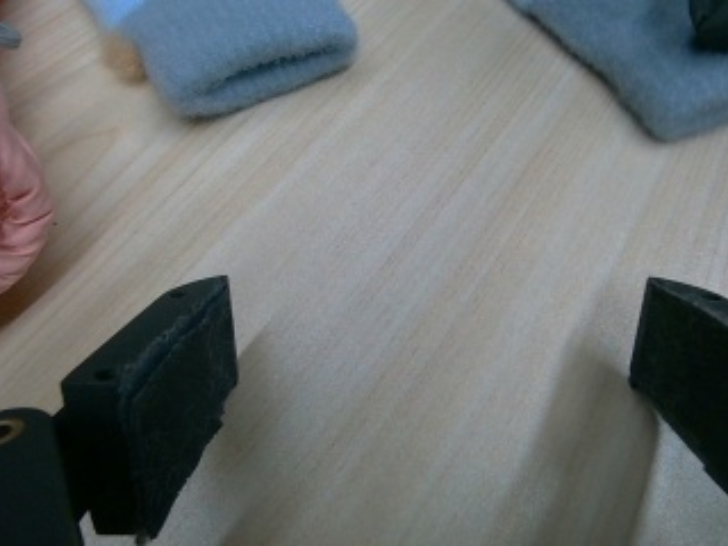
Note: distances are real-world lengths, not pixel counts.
**Question:** how far is it the spot at 585,44 to the spot at 17,426
**Answer:** 155 mm

**Question:** Camera-to-spot at 255,440 range?
**Answer:** 98 mm

**Question:** Estimate depth: the spot at 17,426.
**Answer:** 57 mm

**Question:** Could you estimate how far the spot at 585,44 is from the camera?
**Answer:** 138 mm

**Question:** Find which of the spot at 485,333 and the spot at 67,55 lies farther from the camera.
**Answer:** the spot at 67,55

**Question:** So which is further, the spot at 667,192 or the spot at 667,360?
**Answer:** the spot at 667,192

